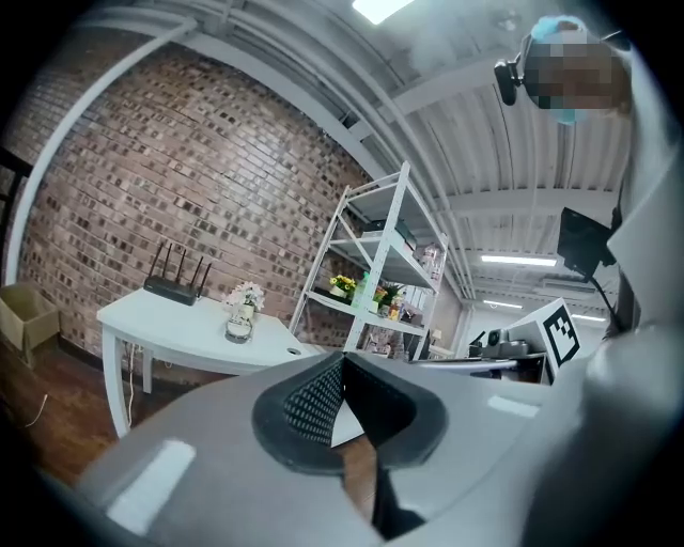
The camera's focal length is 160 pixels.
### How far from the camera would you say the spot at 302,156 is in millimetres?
1110 millimeters.

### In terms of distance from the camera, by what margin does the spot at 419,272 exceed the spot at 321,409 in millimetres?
993 millimeters.

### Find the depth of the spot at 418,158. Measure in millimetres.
1609 millimeters.

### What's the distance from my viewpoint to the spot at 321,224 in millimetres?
1283 millimeters.

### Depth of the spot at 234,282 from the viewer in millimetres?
919 millimeters.

